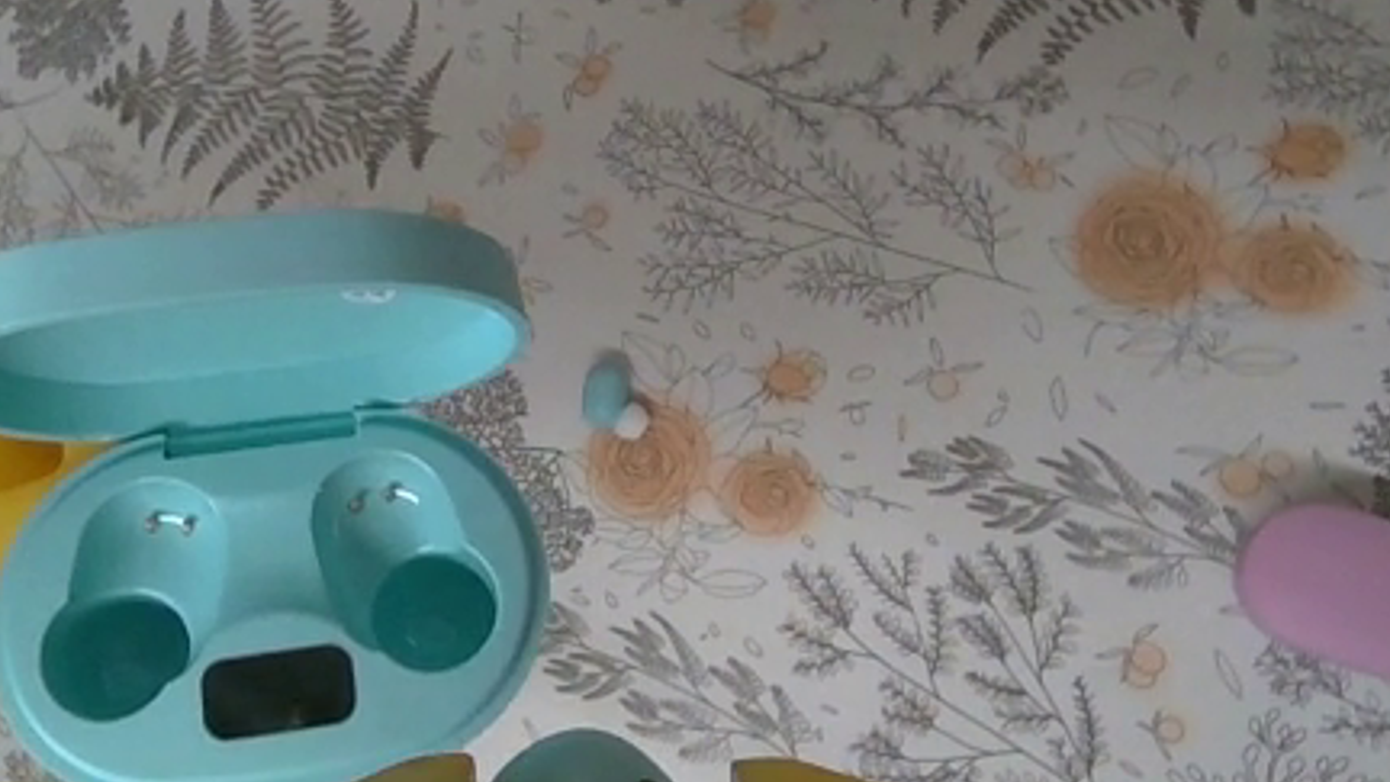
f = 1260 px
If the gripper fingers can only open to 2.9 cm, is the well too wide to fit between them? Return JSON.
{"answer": false}
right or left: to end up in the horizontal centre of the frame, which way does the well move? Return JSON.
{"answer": "right"}
